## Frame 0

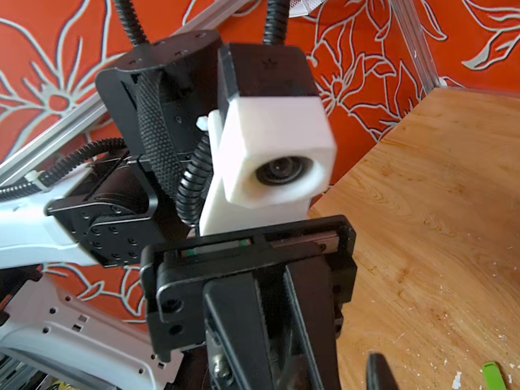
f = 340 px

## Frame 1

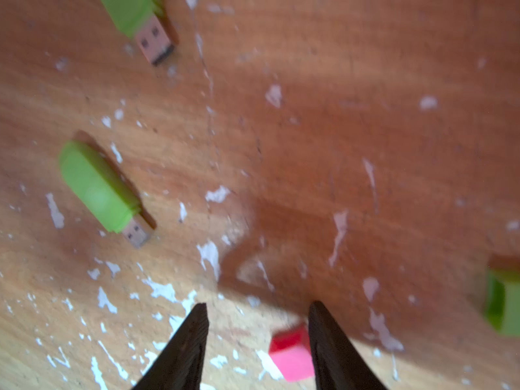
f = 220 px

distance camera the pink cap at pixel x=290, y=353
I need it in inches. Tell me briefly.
Its depth is about 4.0 inches.
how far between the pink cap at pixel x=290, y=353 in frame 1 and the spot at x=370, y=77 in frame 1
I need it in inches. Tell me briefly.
Approximately 4.3 inches.
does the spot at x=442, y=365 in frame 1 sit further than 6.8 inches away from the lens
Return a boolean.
False
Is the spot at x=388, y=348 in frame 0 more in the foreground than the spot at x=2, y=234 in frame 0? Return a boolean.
False
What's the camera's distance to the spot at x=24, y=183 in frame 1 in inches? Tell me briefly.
Roughly 5.0 inches.
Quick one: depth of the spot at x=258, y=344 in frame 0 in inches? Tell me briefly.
It's 5.6 inches away.
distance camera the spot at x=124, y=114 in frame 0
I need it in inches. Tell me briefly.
8.8 inches, roughly.
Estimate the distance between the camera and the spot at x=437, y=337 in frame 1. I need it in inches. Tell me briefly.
3.4 inches.
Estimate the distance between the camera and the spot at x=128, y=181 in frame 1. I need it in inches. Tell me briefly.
Around 4.2 inches.
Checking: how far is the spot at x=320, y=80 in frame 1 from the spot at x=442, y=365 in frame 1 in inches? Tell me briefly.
Looks like 4.5 inches.
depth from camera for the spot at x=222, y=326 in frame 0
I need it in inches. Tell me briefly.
I'd say 5.8 inches.
